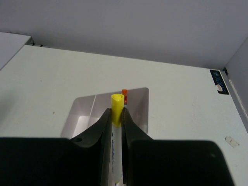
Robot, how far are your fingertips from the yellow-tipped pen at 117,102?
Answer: approx 0.6 in
